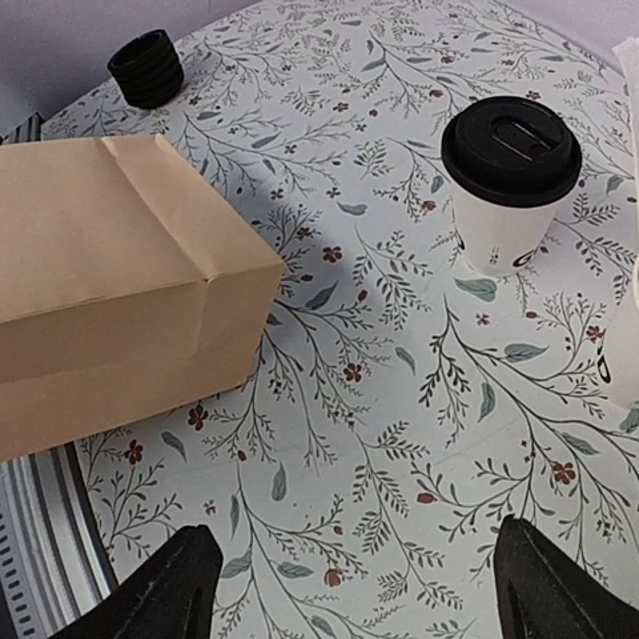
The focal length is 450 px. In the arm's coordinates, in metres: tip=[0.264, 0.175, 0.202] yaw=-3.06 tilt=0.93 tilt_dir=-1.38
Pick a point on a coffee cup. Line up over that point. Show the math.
Coffee cup: pixel (511, 156)
Where the gripper would land: (398, 537)
Error right in the picture ≈ 0.086 m
Error up in the picture ≈ 0.190 m
Picture right, in the arm's axes = (cos(yaw), sin(yaw)) = (cos(-3.06), sin(-3.06)) = (-0.997, -0.082)
Picture up, in the arm's axes = (-sin(yaw), cos(yaw)) = (0.082, -0.997)
Move = error right · picture right + error up · picture up = 0.086 · (-0.997, -0.082) + 0.190 · (0.082, -0.997) = (-0.070, -0.196) m
Goal = tip + move = (0.264, 0.175) + (-0.070, -0.196) = (0.194, -0.021) m
Length of the move = √((-0.070)² + (-0.196)²) = 0.208 m
Lined up before the move (within 0.02 m)? 0.208 ≥ 0.02, so no
